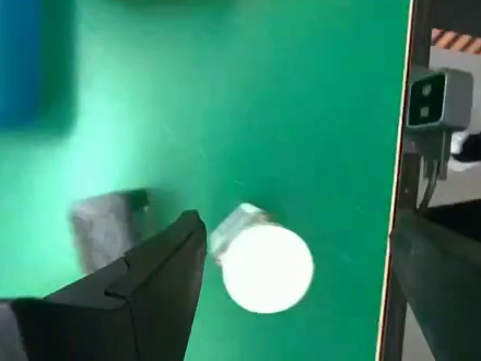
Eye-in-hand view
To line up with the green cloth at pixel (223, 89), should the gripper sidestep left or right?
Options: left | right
left
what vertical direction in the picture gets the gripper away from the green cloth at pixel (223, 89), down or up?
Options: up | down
down
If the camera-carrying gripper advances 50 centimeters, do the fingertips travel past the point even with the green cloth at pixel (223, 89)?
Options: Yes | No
Yes
